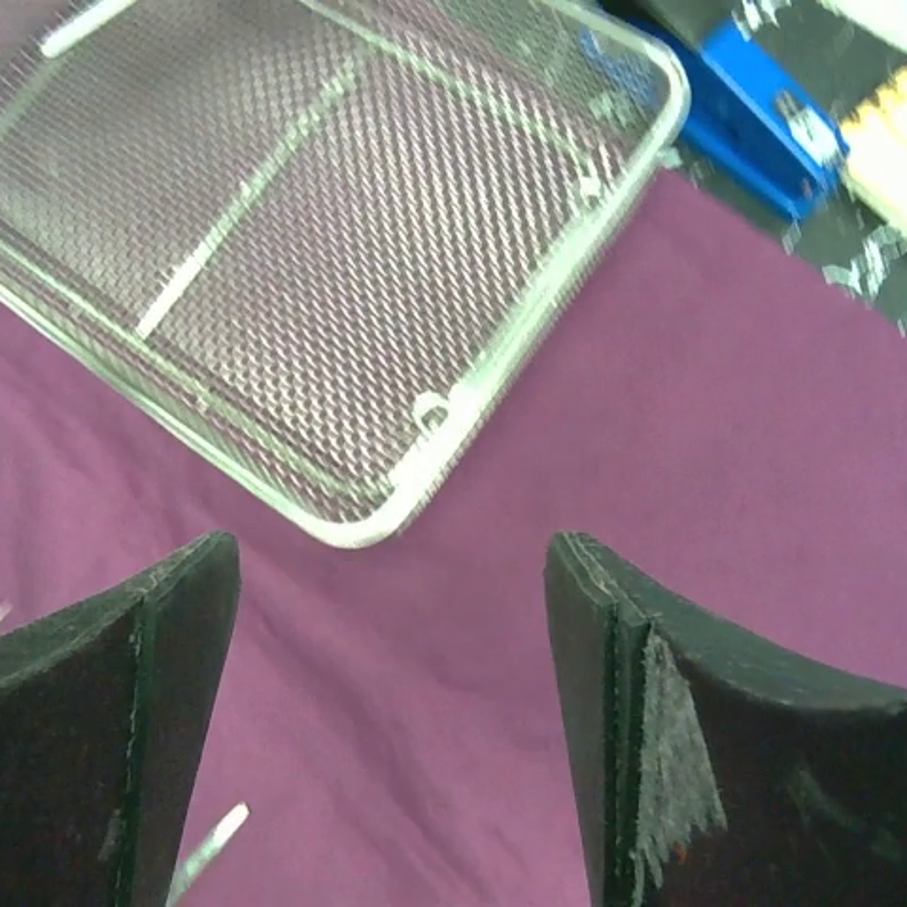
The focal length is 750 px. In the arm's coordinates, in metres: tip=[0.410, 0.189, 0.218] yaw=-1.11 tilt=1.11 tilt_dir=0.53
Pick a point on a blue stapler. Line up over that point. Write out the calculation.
Blue stapler: pixel (754, 121)
Spot straight below the gripper: (458, 593)
Error right in the picture ≈ 0.139 m
Error up in the picture ≈ 0.207 m
Picture right, in the arm's axes = (cos(yaw), sin(yaw)) = (cos(-1.11), sin(-1.11)) = (0.445, -0.896)
Picture up, in the arm's axes = (-sin(yaw), cos(yaw)) = (0.896, 0.445)
Move = error right × picture right + error up × picture up = 0.139 × (0.445, -0.896) + 0.207 × (0.896, 0.445) = (0.247, -0.032) m
Target = tip + move = (0.410, 0.189) + (0.247, -0.032) = (0.657, 0.157) m
Length of the move = √(0.247² + (-0.032)²) = 0.249 m
Lined up to begin with (within 0.02 m)? 0.249 ≥ 0.02, so no
